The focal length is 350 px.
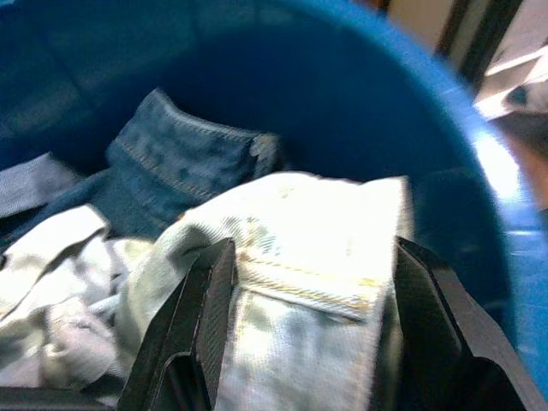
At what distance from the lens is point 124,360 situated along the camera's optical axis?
0.14 m

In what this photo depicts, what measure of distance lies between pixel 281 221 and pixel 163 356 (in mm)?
57

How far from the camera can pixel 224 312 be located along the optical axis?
9.6cm

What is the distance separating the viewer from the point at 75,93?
237 mm

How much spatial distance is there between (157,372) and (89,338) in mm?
101

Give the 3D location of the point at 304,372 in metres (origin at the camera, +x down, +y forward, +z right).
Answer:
(0.045, 0.092, 0.008)

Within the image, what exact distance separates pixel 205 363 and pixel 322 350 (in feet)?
0.11

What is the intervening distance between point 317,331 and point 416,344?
2.5cm

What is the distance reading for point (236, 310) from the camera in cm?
10.6

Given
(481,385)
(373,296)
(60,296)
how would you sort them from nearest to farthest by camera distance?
(481,385)
(373,296)
(60,296)

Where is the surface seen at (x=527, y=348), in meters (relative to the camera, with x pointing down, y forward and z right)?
(0.038, 0.091, 0.066)

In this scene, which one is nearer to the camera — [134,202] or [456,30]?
[134,202]

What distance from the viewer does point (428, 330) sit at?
3.17 inches

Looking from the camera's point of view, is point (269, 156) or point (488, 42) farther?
point (488, 42)

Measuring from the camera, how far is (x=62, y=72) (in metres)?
0.22

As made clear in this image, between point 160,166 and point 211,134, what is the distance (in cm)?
4.4

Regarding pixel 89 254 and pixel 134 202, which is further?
pixel 134 202

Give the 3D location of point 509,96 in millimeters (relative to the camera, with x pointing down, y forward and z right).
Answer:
(-288, 952, 648)

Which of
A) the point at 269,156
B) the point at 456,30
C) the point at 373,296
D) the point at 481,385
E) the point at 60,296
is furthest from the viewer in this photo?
the point at 456,30

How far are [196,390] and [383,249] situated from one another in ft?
0.20

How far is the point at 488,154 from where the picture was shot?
0.382 ft

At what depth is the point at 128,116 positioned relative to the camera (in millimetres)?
263

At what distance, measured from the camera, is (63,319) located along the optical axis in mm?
149
